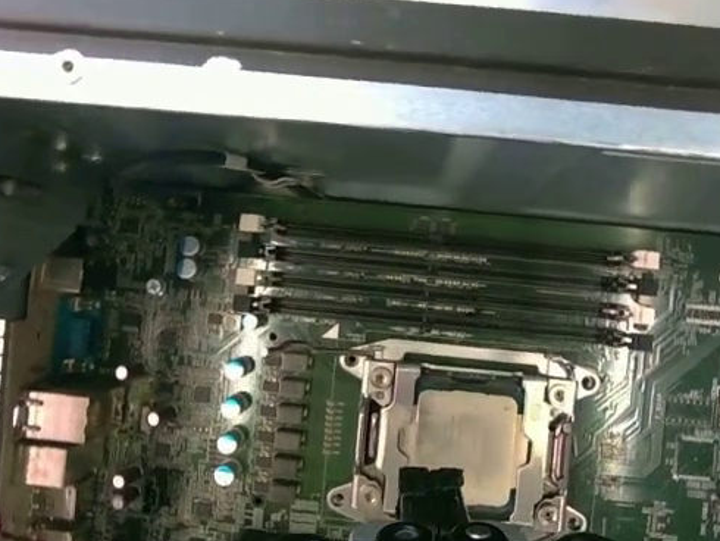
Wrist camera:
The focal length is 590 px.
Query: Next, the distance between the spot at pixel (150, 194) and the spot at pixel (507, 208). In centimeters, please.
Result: 14.2 cm.
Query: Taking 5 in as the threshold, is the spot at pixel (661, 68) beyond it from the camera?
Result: No.
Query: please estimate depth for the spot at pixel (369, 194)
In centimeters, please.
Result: 21.8 cm.
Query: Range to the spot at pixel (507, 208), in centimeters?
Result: 21.4 cm.
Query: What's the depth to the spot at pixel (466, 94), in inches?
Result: 3.3 in.
